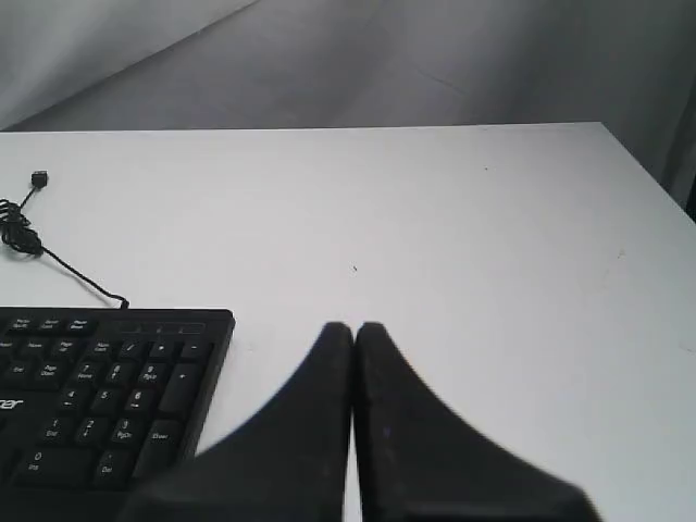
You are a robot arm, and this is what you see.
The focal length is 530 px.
### Camera view: the keyboard near (107, 388) left or right of the gripper?
left

### Teleop check — nudging the hand 300 mm forward, would it still be short of the keyboard near (107, 388)? (Y/N)
N

